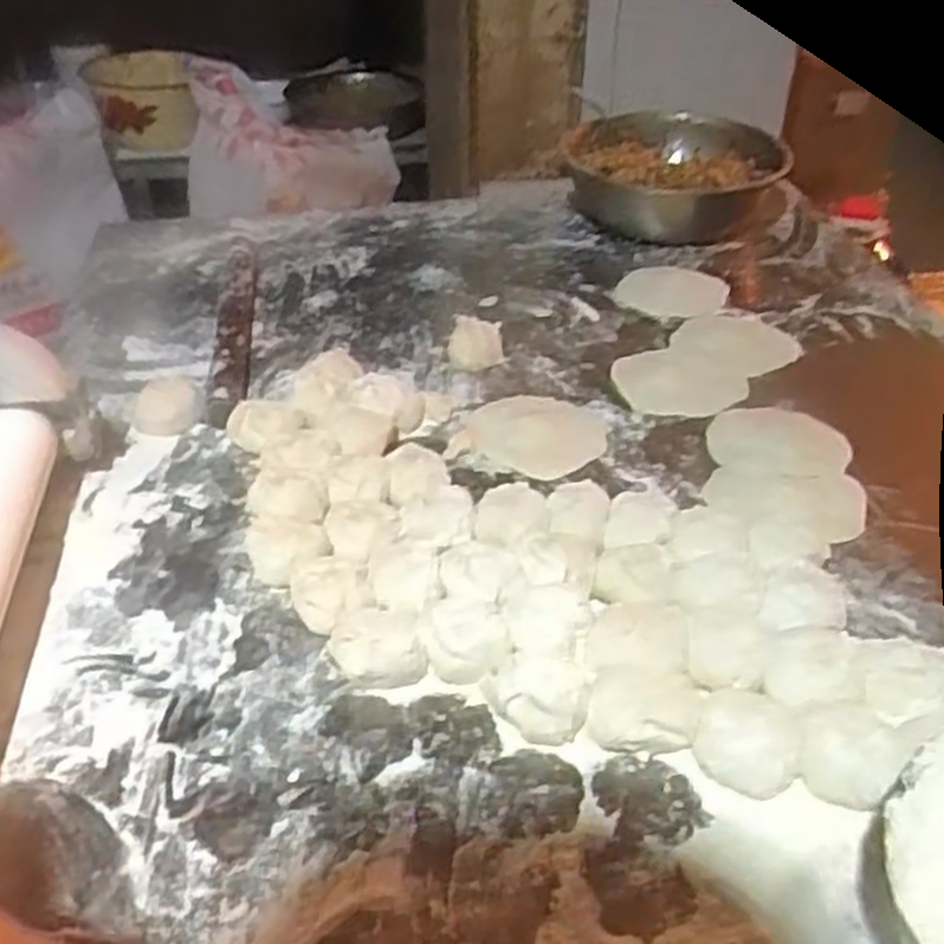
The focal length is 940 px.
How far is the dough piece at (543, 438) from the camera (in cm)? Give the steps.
Endpoints: (465, 420), (604, 453)
Actual size ~ 10.9 cm
Size in the image = sqrt((604 - 465)**2 + (453 - 420)**2) = 143 px
Depth = focal length * actual size / size in the image = 940 * 10.9 / 143 = 71.7 cm
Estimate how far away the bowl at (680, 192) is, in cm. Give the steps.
Endpoints: (564, 163), (792, 163)
Actual size ~ 24.8 cm
Size in the image = 792 - 564 = 228 px
Depth = focal length * actual size / size in the image = 940 * 24.8 / 228 = 102.2 cm
